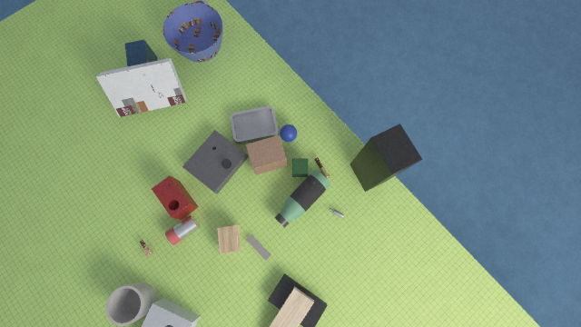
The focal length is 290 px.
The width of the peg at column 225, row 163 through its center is 0.020 m.
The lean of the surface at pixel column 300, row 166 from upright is 90°.
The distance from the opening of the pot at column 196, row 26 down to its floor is 0.054 m.
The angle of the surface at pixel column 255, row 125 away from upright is 90°.
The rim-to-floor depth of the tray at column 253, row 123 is 0.013 m.
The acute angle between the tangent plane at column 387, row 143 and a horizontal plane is 0°.
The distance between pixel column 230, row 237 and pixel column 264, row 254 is 0.081 m.
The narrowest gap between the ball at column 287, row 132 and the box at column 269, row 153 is 0.007 m.
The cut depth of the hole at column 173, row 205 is 0.036 m.
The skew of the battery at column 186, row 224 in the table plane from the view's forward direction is 55°.
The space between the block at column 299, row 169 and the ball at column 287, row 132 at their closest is 0.043 m.
